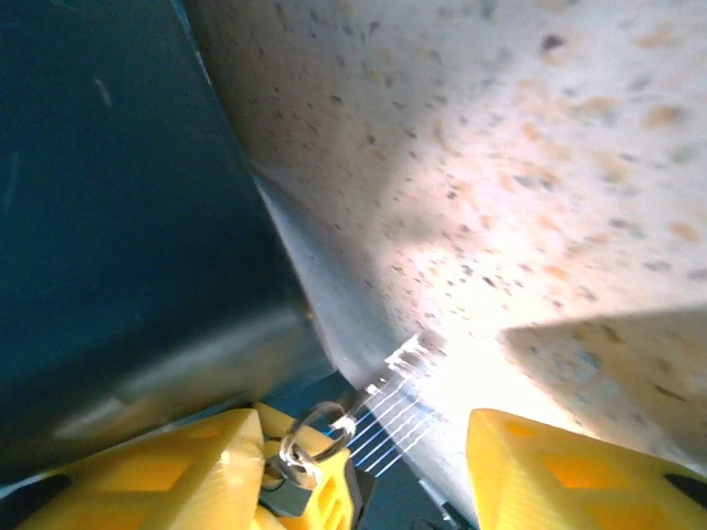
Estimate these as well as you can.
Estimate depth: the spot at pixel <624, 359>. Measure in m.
~0.061 m
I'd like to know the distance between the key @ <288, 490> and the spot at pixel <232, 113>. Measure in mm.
~138 mm
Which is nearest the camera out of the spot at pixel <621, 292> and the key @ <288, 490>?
The spot at pixel <621, 292>
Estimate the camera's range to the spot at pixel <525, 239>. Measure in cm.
~6.3 cm
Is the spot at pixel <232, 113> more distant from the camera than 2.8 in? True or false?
True
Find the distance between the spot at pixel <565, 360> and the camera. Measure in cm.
~7.6 cm
